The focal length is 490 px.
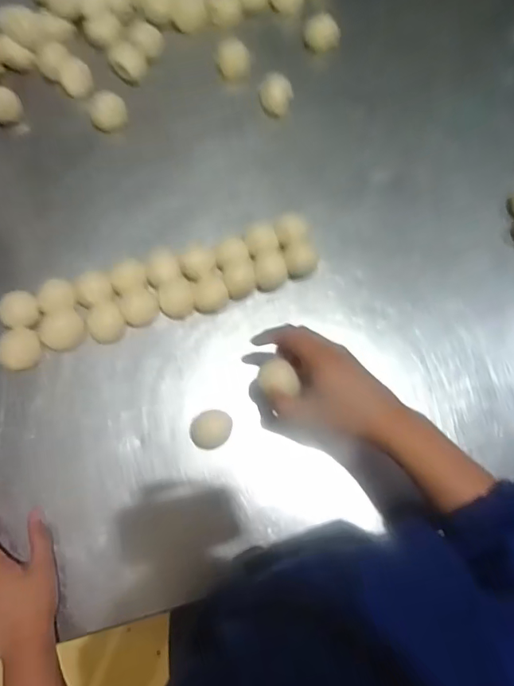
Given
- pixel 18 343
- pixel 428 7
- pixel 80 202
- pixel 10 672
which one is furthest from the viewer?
pixel 428 7

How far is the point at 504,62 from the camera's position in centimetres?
65.1

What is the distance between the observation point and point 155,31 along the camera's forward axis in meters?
0.613

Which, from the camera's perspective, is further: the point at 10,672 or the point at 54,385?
the point at 54,385

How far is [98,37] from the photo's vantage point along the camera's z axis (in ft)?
1.992

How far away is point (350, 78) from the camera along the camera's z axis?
635 millimetres

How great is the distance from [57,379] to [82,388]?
0.096ft

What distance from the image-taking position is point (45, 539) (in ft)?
1.612

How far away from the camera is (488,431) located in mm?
535

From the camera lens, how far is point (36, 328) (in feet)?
1.748

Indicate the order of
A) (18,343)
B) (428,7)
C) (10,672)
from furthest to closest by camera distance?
(428,7)
(18,343)
(10,672)

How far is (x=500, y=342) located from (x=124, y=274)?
1.427ft

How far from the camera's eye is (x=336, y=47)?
0.626m

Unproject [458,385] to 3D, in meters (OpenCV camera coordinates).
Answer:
(0.226, 0.048, 0.547)

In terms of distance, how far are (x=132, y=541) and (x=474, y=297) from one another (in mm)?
472

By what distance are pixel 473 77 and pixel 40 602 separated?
2.623 ft

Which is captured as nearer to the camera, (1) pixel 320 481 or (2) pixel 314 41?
(1) pixel 320 481

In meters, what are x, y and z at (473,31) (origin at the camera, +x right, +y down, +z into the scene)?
(0.293, -0.421, 0.659)

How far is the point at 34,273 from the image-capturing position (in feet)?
1.818

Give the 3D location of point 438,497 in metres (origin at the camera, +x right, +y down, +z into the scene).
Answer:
(0.143, 0.122, 0.386)

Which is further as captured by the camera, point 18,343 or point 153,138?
point 153,138

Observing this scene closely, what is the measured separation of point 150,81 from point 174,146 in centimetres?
8.8

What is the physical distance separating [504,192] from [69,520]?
0.634 metres
